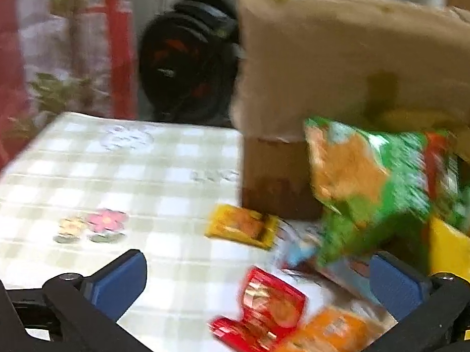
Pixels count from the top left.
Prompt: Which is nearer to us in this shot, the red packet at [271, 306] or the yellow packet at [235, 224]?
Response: the red packet

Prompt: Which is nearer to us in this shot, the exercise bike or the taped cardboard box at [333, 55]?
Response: the taped cardboard box

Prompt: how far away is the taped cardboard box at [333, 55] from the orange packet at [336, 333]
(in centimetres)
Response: 20.6 cm

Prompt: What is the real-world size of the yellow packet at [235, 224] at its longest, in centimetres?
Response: 6.6 cm

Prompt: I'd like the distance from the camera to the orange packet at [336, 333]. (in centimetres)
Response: 22.5 cm

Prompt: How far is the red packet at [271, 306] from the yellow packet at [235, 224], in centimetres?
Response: 10.6 cm

